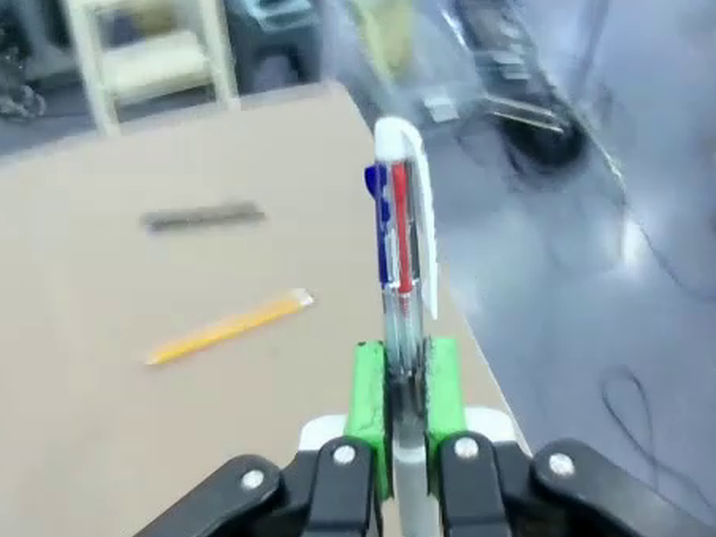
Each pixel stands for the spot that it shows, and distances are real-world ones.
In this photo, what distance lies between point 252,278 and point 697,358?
1.502 metres

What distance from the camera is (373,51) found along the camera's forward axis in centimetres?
210.9

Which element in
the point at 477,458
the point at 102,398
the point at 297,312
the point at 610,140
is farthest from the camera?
the point at 610,140

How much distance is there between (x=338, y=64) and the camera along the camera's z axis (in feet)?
7.628

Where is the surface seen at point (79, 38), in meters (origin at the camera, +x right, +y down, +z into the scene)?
(-0.775, -0.619, 1.367)

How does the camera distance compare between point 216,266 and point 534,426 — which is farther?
point 534,426

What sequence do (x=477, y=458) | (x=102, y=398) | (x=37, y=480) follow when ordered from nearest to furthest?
(x=477, y=458) → (x=37, y=480) → (x=102, y=398)

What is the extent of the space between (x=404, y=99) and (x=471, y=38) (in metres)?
0.539

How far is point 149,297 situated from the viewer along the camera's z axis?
0.556m

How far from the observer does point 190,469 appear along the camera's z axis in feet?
1.495

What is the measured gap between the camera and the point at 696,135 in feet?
7.147

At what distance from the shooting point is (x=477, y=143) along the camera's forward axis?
6.705 feet

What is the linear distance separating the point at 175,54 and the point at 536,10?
1.960 m

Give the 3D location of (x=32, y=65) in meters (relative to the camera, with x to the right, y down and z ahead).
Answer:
(-1.422, -0.854, 2.102)

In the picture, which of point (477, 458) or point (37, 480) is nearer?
point (477, 458)

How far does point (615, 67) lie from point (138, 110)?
2180 mm

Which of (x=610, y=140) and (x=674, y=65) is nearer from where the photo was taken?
(x=610, y=140)

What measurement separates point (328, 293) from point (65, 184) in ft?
1.194

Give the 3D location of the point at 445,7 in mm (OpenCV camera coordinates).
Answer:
(381, -1169, 2366)

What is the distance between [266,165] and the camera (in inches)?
26.41

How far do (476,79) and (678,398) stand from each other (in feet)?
4.217

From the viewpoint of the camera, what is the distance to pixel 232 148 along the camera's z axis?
68.7 centimetres

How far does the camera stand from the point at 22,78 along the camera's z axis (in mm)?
2119
